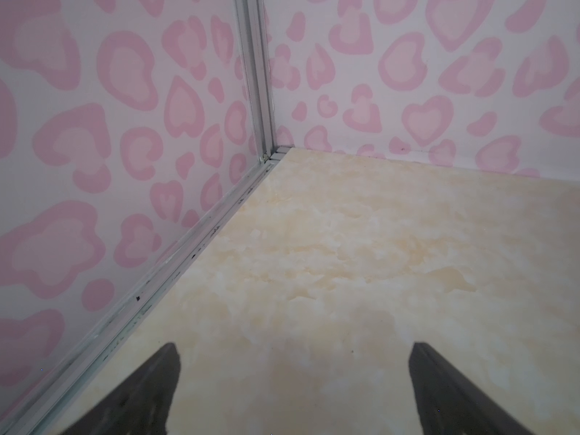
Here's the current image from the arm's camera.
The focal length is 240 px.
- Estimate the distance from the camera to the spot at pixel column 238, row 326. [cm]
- 22.1 cm
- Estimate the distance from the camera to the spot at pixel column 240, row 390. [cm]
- 18.4 cm
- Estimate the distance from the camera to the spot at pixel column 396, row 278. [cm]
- 24.3 cm
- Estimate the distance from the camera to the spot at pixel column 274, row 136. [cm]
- 52.0 cm
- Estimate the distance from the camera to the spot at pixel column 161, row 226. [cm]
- 34.0 cm
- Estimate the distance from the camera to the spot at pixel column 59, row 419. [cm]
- 18.1 cm
